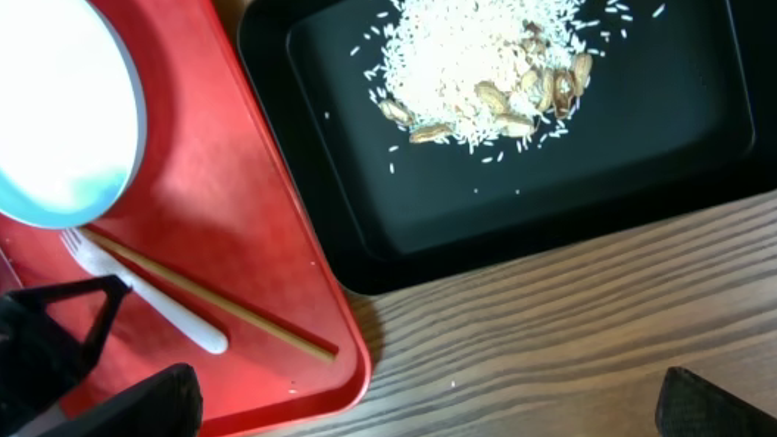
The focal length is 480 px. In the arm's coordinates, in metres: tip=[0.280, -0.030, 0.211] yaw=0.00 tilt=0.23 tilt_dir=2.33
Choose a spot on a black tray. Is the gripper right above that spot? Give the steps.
Black tray: pixel (689, 139)
Where the gripper would land: (485, 181)
Gap right in the picture ≈ 0.116 m
Gap up in the picture ≈ 0.030 m
Picture right, in the arm's axes = (cos(yaw), sin(yaw)) = (cos(0.00), sin(0.00)) = (1.000, 0.000)
Picture up, in the arm's axes = (-sin(yaw), cos(yaw)) = (0.000, 1.000)
Move = gap right × picture right + gap up × picture up = 0.116 × (1.000, 0.000) + 0.030 × (0.000, 1.000) = (0.116, 0.030) m
Goal = tip + move = (0.280, -0.030) + (0.116, 0.030) = (0.396, 0.000) m
Distance to move = √(0.116² + 0.030²) = 0.120 m
Lined up (within 0.02 m)? 0.120 ≥ 0.02, so no
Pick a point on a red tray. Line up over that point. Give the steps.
Red tray: pixel (208, 215)
Where the gripper would land: (485, 181)
Gap right in the picture ≈ -0.201 m
Gap up in the picture ≈ -0.035 m
Picture right, in the arm's axes = (cos(yaw), sin(yaw)) = (cos(0.00), sin(0.00)) = (1.000, 0.000)
Picture up, in the arm's axes = (-sin(yaw), cos(yaw)) = (0.000, 1.000)
Move = gap right × picture right + gap up × picture up = -0.201 × (1.000, 0.000) + (-0.035) × (0.000, 1.000) = (-0.201, -0.035) m
Goal = tip + move = (0.280, -0.030) + (-0.201, -0.035) = (0.079, -0.065) m
Distance to move = √((-0.201)² + (-0.035)²) = 0.204 m
Lined up before moving (within 0.02 m)? 0.204 ≥ 0.02, so no
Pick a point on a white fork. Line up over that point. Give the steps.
White fork: pixel (90, 256)
Where the gripper would land: (485, 181)
Gap right in the picture ≈ -0.306 m
Gap up in the picture ≈ -0.073 m
Picture right, in the arm's axes = (cos(yaw), sin(yaw)) = (cos(0.00), sin(0.00)) = (1.000, 0.000)
Picture up, in the arm's axes = (-sin(yaw), cos(yaw)) = (0.000, 1.000)
Move = gap right × picture right + gap up × picture up = -0.306 × (1.000, 0.000) + (-0.073) × (0.000, 1.000) = (-0.306, -0.073) m
Goal = tip + move = (0.280, -0.030) + (-0.306, -0.073) = (-0.026, -0.103) m
Distance to move = √((-0.306)² + (-0.073)²) = 0.315 m
Lined up before moving (within 0.02 m)? 0.315 ≥ 0.02, so no
